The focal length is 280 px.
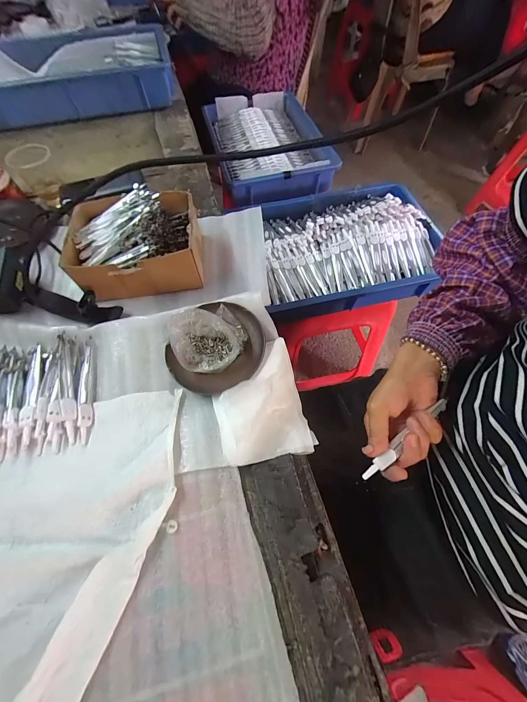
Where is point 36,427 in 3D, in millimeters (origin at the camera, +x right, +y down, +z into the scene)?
(-236, 80, 292)

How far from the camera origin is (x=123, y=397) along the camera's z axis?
31.3cm

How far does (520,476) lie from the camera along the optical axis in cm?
27.6

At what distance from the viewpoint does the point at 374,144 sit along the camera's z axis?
5.026 ft

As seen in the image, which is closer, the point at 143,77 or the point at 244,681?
the point at 244,681

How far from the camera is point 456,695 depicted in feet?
1.700

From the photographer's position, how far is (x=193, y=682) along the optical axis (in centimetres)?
21.4

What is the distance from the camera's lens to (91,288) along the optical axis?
36.0cm

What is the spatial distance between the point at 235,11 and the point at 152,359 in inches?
36.24

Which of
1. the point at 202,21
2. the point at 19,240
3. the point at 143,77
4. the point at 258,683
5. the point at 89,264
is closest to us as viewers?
the point at 258,683

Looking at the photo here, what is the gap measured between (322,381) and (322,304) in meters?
0.366

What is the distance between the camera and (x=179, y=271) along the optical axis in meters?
0.361

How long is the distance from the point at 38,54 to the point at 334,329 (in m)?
0.911

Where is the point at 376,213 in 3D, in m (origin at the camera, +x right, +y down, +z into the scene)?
(0.228, -0.277, 0.565)

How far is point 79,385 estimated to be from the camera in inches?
12.61

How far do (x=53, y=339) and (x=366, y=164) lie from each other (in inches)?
73.98

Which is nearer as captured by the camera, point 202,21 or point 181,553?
point 181,553

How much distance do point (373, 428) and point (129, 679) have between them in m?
0.292

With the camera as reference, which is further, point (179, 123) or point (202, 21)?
point (202, 21)

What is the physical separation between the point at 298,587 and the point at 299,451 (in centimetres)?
10.7

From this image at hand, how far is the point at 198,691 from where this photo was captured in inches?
8.36

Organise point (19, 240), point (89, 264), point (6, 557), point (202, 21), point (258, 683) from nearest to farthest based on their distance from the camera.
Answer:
point (258, 683)
point (6, 557)
point (89, 264)
point (19, 240)
point (202, 21)

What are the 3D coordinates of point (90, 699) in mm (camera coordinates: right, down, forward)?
(-130, 261, 210)
